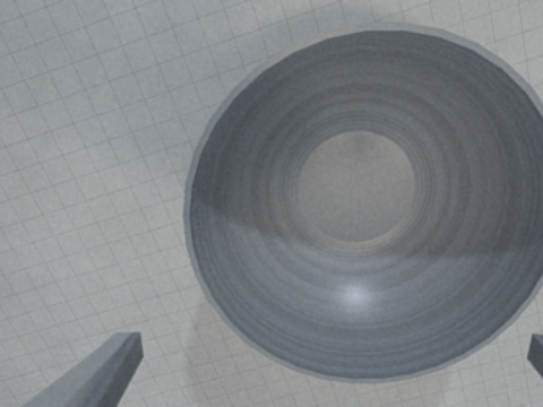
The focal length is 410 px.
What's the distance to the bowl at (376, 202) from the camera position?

The camera is 24.6 cm from the bowl at (376, 202).

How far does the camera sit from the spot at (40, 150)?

About 25.5 cm from the camera.

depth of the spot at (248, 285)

Somewhere near 22.9 cm.

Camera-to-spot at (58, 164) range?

About 25.7 cm from the camera.

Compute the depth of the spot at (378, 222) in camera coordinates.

Looks like 25.0 cm.

